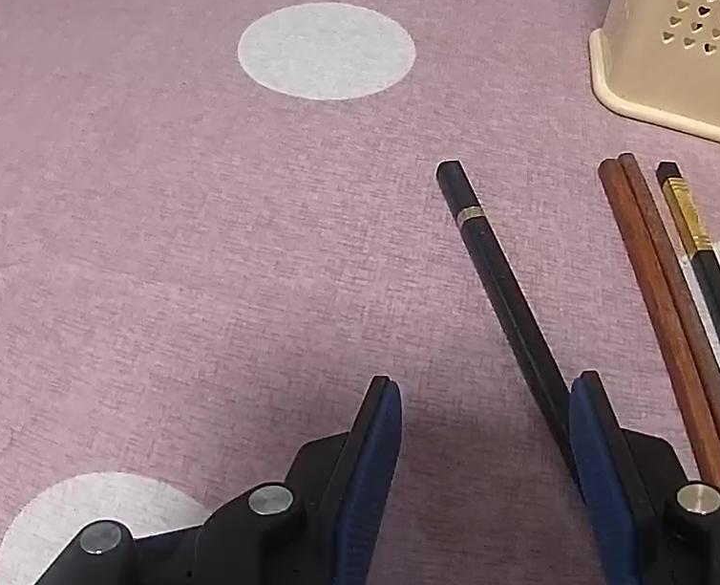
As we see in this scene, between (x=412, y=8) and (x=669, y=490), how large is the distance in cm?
22.7

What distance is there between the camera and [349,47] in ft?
0.712

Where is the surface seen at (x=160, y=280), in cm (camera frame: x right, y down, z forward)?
(-5.5, -0.2, 15.6)

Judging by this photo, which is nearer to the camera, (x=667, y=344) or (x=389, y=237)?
(x=667, y=344)

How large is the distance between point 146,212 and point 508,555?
135 mm

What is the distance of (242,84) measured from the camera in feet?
0.662

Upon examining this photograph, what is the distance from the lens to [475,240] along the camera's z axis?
0.162 m

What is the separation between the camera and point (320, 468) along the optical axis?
3.55 inches

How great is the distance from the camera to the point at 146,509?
4.82 inches

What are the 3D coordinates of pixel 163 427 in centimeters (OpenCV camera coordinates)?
(-4.8, 3.2, 13.3)

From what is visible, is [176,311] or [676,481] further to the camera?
[176,311]

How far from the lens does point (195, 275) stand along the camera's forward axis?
0.157 m

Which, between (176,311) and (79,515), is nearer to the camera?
(79,515)

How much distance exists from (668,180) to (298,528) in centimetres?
16.7

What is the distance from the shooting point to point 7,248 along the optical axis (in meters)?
0.159

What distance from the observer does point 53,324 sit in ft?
0.481

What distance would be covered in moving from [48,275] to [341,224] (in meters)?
0.090
